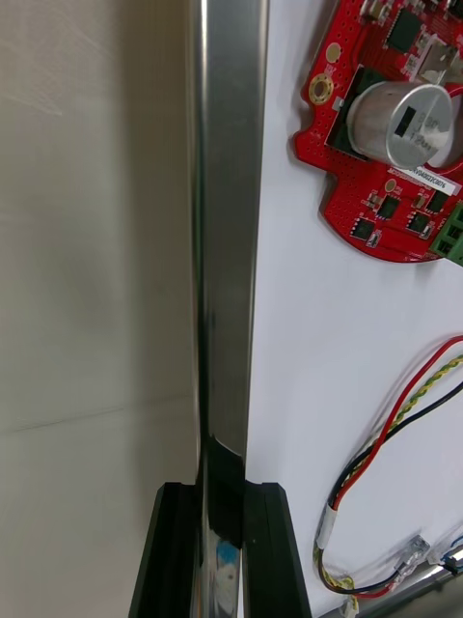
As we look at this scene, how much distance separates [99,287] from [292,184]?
0.07 metres

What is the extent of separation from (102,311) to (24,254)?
0.090 feet

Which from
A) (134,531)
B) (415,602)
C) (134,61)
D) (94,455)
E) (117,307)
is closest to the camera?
(134,61)

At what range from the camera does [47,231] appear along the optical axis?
0.342ft

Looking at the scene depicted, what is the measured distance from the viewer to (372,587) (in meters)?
0.26

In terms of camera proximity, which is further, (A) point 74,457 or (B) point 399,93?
(A) point 74,457

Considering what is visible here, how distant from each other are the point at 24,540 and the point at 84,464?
44 mm

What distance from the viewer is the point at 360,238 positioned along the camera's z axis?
0.13m

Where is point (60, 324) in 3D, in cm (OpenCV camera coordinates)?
(-5.0, 0.5, 11.7)

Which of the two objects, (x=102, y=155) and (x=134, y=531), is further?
(x=134, y=531)

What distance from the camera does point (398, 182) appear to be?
0.418ft

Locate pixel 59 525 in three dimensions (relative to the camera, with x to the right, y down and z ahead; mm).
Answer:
(-66, 87, 151)

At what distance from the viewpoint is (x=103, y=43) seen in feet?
0.30

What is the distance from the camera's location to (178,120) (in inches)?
4.00

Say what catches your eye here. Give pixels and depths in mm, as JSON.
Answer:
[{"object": "round red circuit board", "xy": [385, 146], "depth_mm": 104}]

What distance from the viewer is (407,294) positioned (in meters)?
0.15

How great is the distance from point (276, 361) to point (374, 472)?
0.11 m

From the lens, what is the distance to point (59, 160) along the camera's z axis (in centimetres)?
9.8
